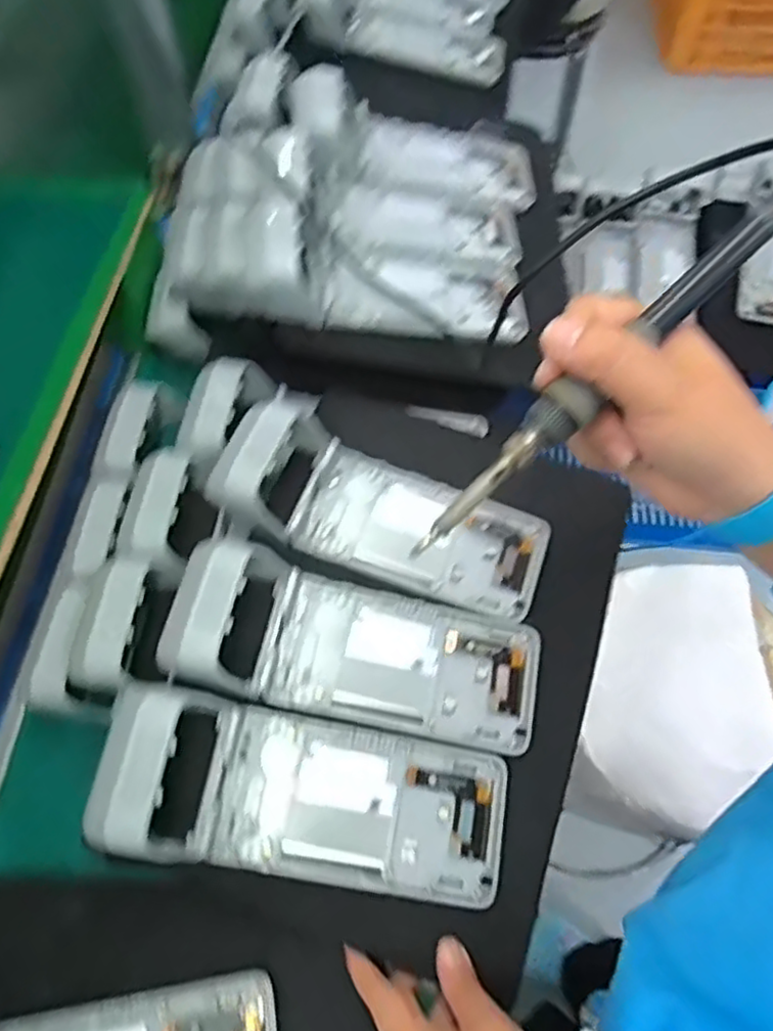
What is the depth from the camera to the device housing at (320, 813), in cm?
38.3
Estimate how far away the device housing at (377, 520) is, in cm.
47.7
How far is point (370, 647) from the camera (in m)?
0.398
